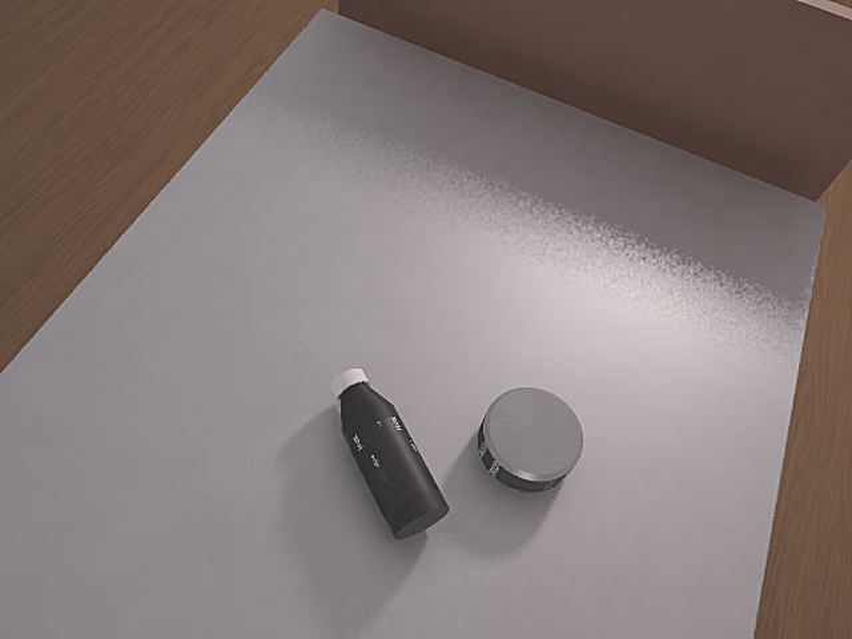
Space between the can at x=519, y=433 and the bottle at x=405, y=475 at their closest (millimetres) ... 52 mm
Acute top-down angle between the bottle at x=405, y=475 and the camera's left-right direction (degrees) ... 62°
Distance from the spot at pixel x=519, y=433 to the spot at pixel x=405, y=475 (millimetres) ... 107 mm
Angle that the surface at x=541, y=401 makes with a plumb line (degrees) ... 90°
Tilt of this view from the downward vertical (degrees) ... 34°
